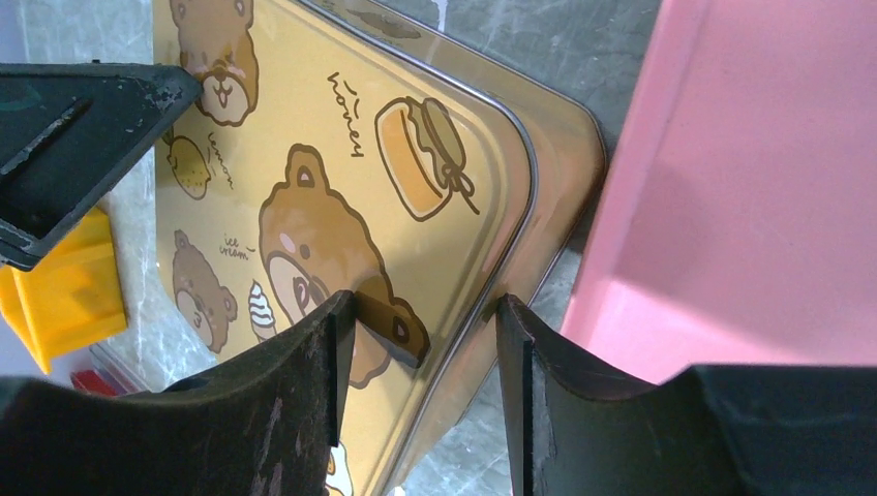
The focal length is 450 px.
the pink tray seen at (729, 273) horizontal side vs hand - right
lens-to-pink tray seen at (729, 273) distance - 136 millimetres
